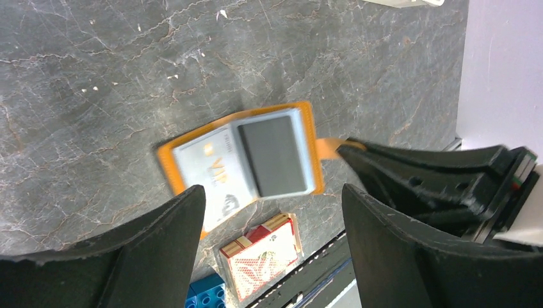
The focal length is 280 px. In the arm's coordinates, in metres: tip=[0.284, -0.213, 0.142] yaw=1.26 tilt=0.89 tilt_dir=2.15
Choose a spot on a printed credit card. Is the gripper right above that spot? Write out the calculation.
Printed credit card: pixel (208, 162)
Going straight down, the gripper lands at: (186, 150)
Offset right in the picture ≈ 0.020 m
Offset up in the picture ≈ -0.014 m
Picture right, in the arm's axes = (cos(yaw), sin(yaw)) = (cos(1.26), sin(1.26)) = (0.306, 0.952)
Picture up, in the arm's axes = (-sin(yaw), cos(yaw)) = (-0.952, 0.306)
Move = offset right * picture right + offset up * picture up = 0.020 * (0.306, 0.952) + (-0.014) * (-0.952, 0.306) = (0.019, 0.015) m
Goal = tip + move = (0.284, -0.213) + (0.019, 0.015) = (0.303, -0.198) m
Length of the move = sqrt(0.019^2 + 0.015^2) = 0.024 m
Lined up (within 0.02 m)? 0.024 >= 0.02, so no
